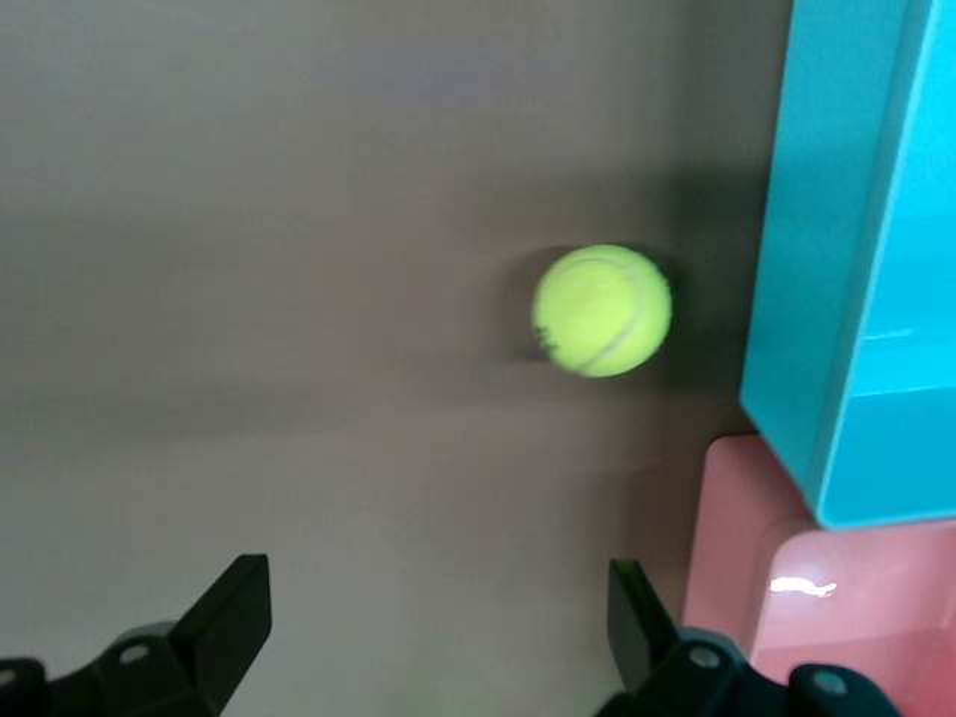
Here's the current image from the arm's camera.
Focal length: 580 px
Assuming x increases rightward, does the blue bin at 847,392 have a larger x-coordinate than the image's centre pixel? Format: JSON
Answer: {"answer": "yes"}
After exchanging the two side halves of this picture, would the left half contain the blue bin at 847,392? Format: JSON
Answer: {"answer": "yes"}
Is the right half of the image free of the part of the pink bin at 801,593? Format: JSON
Answer: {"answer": "no"}
